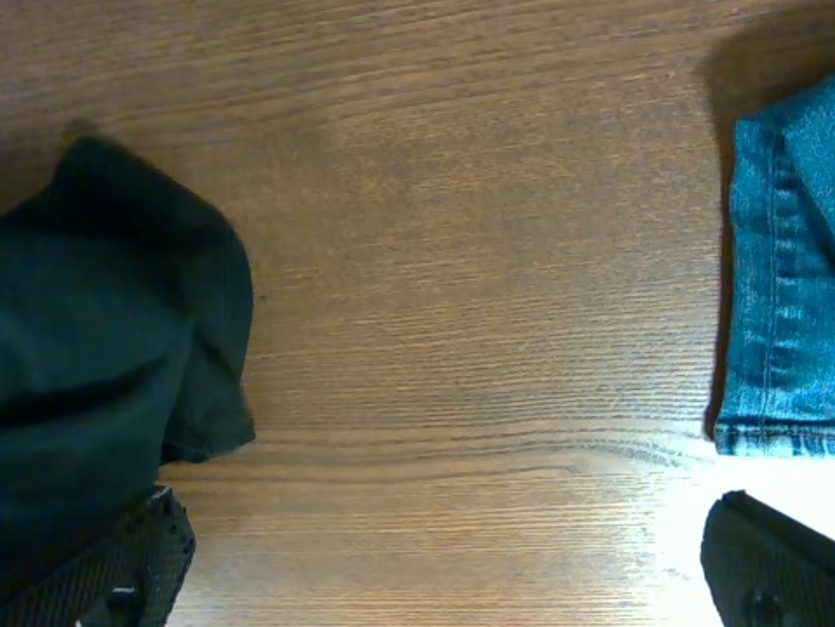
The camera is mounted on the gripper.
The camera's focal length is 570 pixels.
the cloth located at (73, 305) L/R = left
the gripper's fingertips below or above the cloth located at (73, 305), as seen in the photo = below
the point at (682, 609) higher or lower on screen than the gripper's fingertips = lower
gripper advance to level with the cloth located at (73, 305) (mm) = 112
